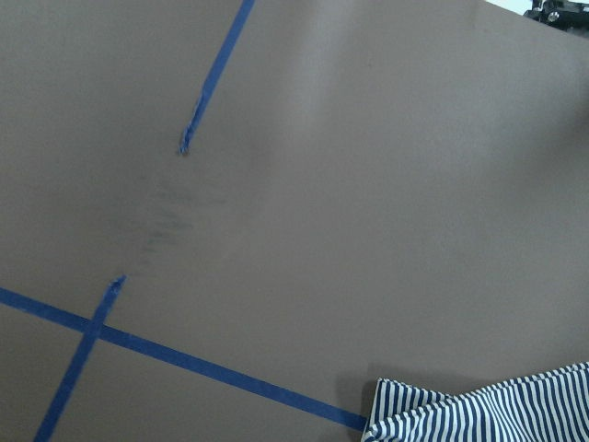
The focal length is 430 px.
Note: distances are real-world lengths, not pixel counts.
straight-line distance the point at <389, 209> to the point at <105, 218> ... 22.1 centimeters
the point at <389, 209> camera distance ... 34.9 centimeters
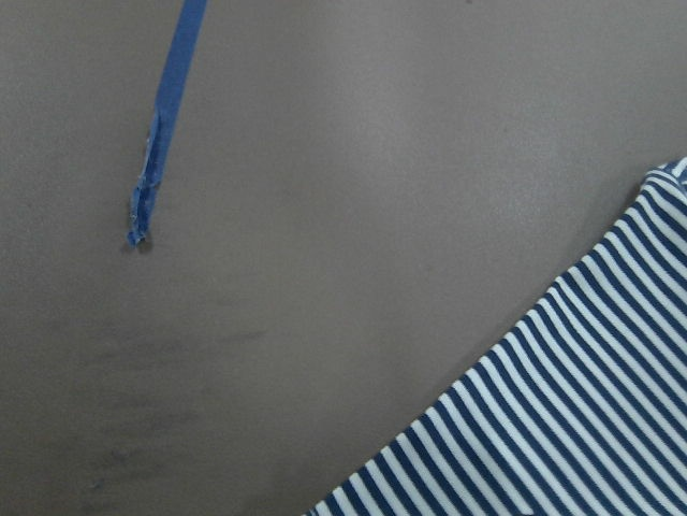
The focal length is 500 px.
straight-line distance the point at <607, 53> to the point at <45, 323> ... 25.4 centimeters
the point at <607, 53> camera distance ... 22.7 centimeters
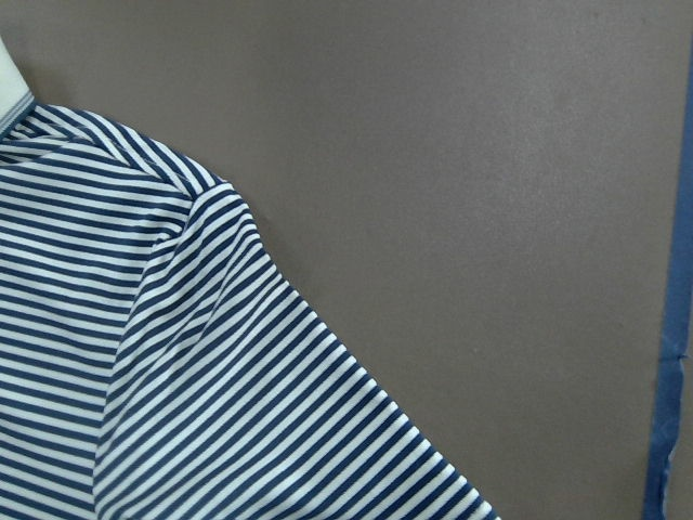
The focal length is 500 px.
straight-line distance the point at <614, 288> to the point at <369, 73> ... 14.4 centimeters
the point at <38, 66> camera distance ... 25.6 centimeters
